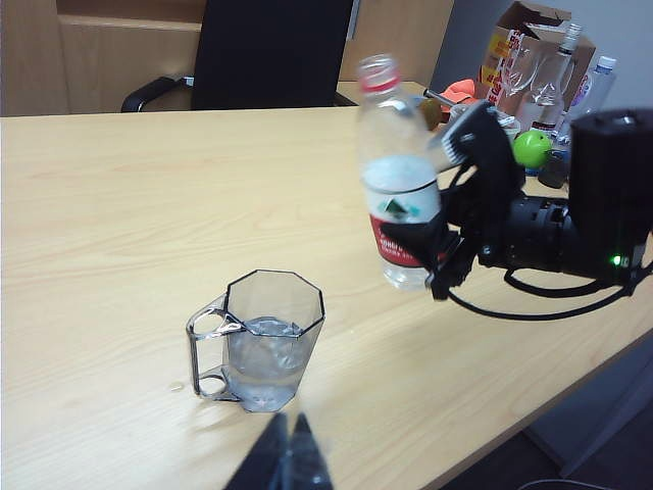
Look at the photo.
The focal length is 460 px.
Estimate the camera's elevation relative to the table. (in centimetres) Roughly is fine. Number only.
35

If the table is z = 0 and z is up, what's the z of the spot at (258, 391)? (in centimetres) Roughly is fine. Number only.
3

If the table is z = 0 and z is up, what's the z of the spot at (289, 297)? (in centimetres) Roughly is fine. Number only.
8

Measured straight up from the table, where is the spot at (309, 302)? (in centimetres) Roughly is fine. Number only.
9

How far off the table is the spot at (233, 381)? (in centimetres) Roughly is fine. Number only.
3

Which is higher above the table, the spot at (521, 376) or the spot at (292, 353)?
spot at (292, 353)

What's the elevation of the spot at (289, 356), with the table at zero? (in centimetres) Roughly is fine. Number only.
8

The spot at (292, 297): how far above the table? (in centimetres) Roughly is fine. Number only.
8

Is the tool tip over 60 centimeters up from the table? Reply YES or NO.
NO

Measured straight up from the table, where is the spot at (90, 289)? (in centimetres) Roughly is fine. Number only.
0

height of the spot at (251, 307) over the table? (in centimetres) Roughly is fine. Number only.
7

